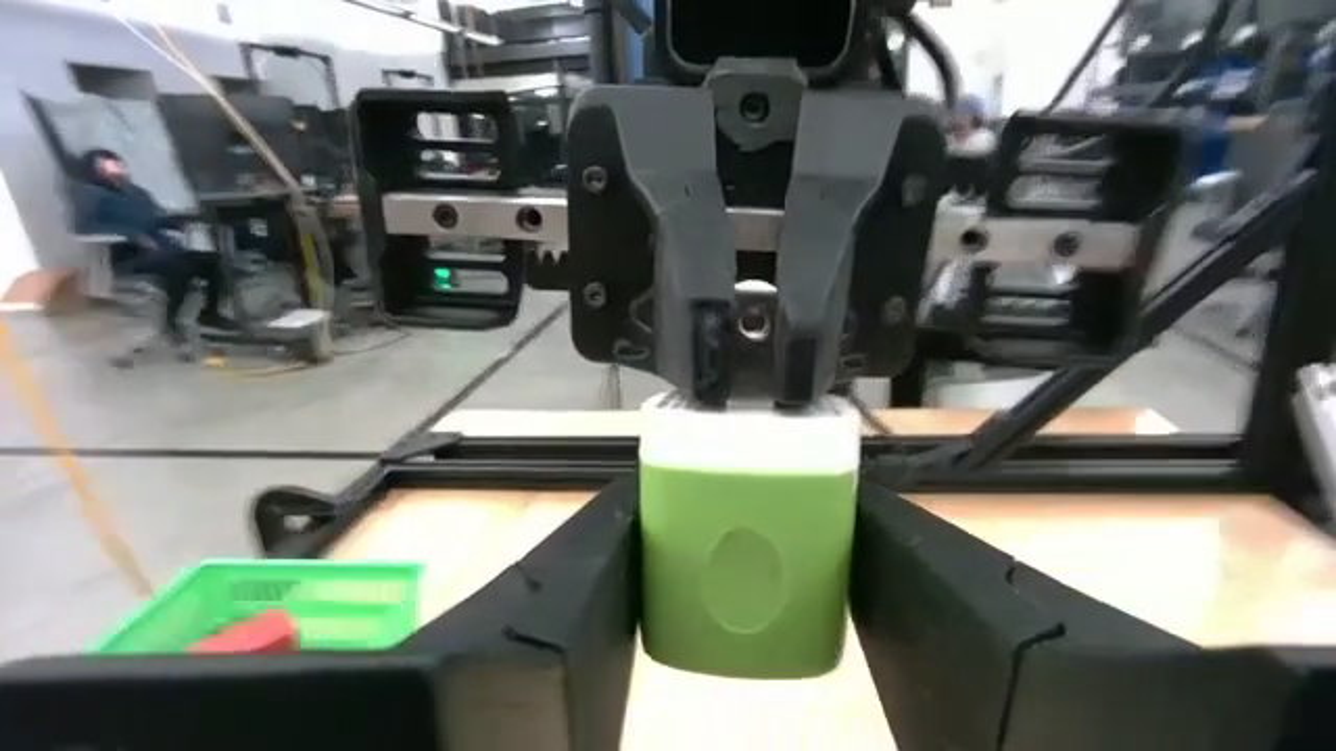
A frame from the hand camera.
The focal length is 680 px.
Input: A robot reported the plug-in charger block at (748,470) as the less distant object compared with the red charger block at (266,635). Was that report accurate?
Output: Yes.
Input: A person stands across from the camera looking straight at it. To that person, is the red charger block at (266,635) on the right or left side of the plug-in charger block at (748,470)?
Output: Right.
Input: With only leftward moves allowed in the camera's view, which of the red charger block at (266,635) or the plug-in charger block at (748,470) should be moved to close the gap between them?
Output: The plug-in charger block.
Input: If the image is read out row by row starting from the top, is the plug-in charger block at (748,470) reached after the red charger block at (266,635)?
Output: No.
